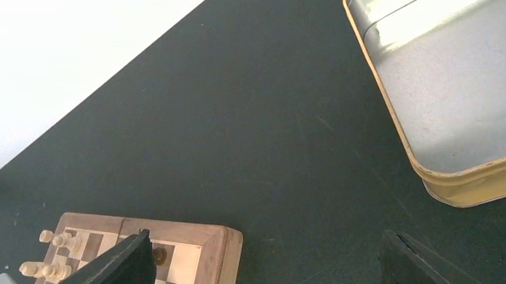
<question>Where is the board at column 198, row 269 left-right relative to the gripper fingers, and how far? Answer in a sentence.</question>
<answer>Taken left-right from the claw, the board is located 5.4 centimeters left.</answer>
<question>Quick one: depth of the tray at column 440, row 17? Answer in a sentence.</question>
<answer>In this image, the depth of the tray at column 440, row 17 is roughly 27.6 centimeters.</answer>
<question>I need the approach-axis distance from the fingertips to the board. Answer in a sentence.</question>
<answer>Along the gripper's pointing direction, the board lies ahead of the fingertips by 12.7 centimeters.</answer>
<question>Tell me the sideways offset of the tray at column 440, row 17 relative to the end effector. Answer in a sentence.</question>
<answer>I need to move sideways to line up with the tray at column 440, row 17, and the move is 14.8 centimeters right.</answer>
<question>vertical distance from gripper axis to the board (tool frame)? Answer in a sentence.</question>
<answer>Relative to where the jaws point in the wrist view, the board is 14.8 centimeters down.</answer>
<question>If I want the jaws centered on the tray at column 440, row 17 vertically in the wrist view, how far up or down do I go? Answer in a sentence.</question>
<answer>For the arm to point straight at the tray at column 440, row 17, its up/down shift in the gripper's own frame is 4.1 centimeters up.</answer>
